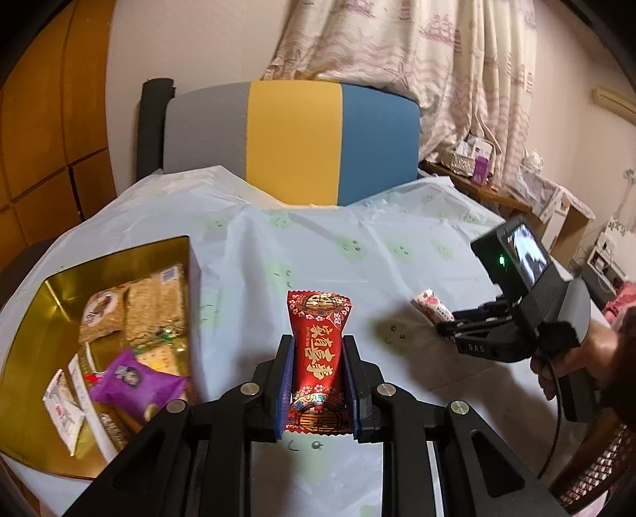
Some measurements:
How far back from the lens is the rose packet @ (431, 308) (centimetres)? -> Approximately 27.2 cm
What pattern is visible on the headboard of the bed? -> The headboard has broad vertical bands of grey, yellow and blue.
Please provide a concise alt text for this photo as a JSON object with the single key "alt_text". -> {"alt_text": "A black gripper holds a red wrapped snack above a bed, with an open box of snacks on the left and a second hand-held gripper on the right."}
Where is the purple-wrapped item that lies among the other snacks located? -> In the gold-coloured box
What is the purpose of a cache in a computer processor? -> A cache stores frequently used data close to the processor so that it can be accessed more quickly than from main memory.
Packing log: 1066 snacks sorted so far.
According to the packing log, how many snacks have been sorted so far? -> 1066 snacks
